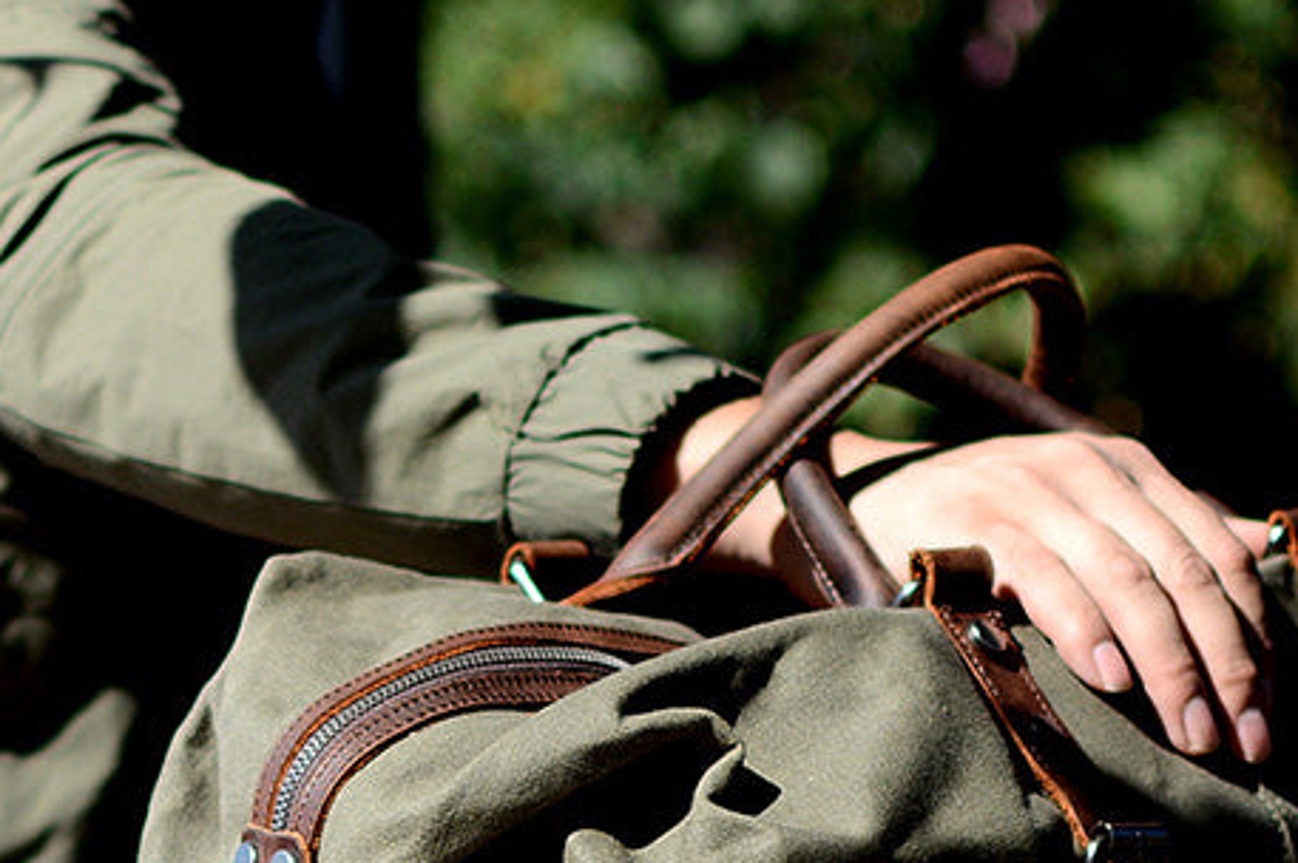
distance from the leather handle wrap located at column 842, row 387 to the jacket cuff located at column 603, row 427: 3 in
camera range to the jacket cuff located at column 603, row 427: 46 in
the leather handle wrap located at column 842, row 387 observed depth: 46 in
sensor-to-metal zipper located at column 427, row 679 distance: 42 in
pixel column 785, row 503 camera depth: 46 in
